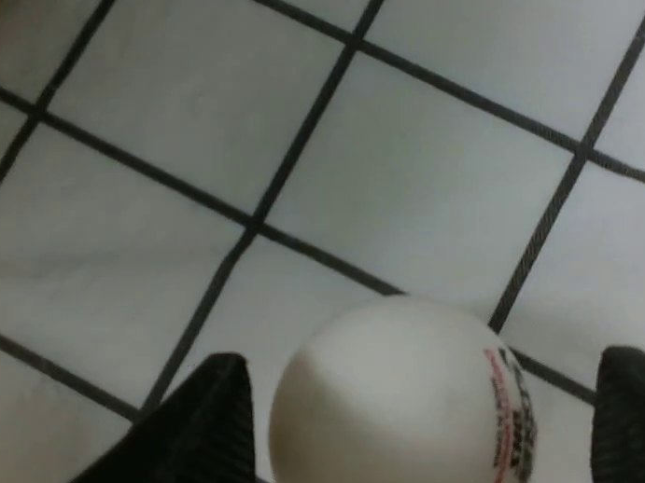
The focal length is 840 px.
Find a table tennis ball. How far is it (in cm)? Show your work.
Location: (400, 410)
Endpoints: (273, 406), (530, 406)
Apparent size = 530 − 273 = 257 px
Physical size ≈ 3.6 cm
Distance from the camera = focal length × physical size / apparent size = 840 × 3.6 / 257 = 11.8 cm
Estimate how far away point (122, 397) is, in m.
0.149
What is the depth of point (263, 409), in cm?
14.8
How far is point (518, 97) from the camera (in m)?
0.157
